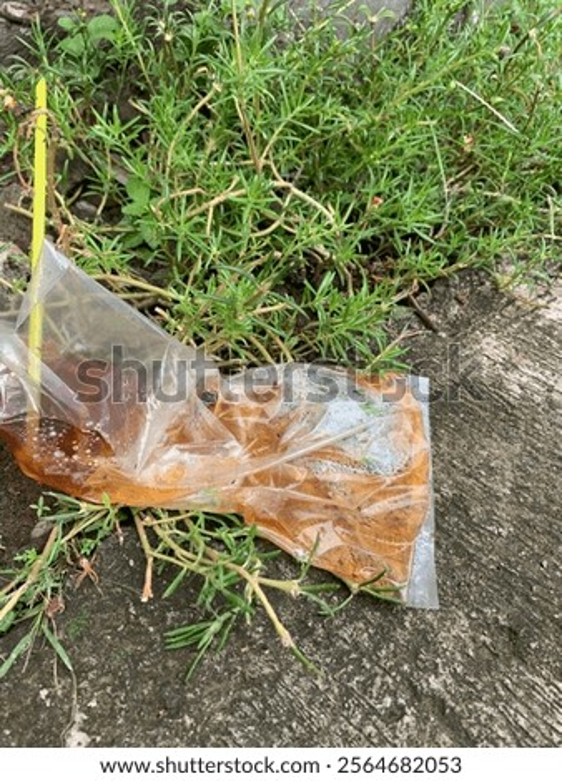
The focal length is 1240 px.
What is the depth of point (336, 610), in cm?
57.4
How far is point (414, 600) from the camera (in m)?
0.581
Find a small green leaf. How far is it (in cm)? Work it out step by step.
Location: (57, 647)
Edges: (44, 623), (70, 670)
Size in pixels = sqrt((70 - 44)**2 + (670 - 623)**2) = 54 px
True size ~ 2.4 cm
Distance from the camera = focal length * true size / size in pixels = 1240 * 2.4 / 54 = 55.1 cm
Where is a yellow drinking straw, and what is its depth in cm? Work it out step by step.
Location: (39, 231)
Edges: (39, 397), (42, 78)
Size in pixels = sqrt((42 - 39)**2 + (397 - 78)**2) = 319 px
True size ~ 16.0 cm
Distance from the camera = focal length * true size / size in pixels = 1240 * 16.0 / 319 = 62.2 cm
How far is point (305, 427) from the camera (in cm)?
64.8
